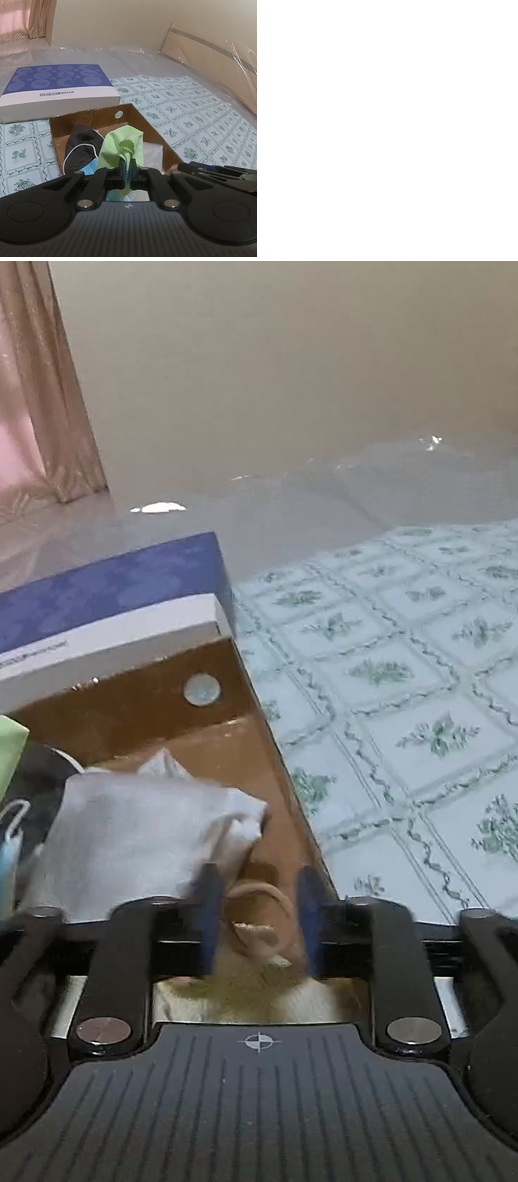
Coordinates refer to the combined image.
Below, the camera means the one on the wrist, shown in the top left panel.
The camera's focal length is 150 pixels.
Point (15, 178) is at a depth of 217 millimeters.
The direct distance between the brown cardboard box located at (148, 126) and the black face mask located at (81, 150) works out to 162 millimeters.
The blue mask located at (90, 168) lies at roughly 241 millimeters from the camera.
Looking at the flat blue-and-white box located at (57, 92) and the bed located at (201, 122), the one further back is the bed.
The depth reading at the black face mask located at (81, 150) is 272 millimeters.
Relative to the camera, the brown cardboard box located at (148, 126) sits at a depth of 342 millimeters.
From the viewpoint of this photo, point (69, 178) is 86 millimeters away.
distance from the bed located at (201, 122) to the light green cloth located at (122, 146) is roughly 475 millimeters
